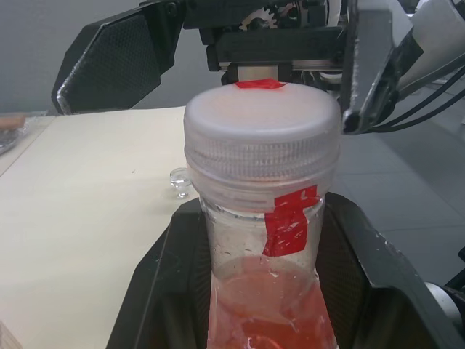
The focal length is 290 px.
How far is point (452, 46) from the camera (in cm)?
22.2
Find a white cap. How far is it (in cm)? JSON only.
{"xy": [260, 145], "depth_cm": 5.5}
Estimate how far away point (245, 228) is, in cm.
6.6
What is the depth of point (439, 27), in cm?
22.1
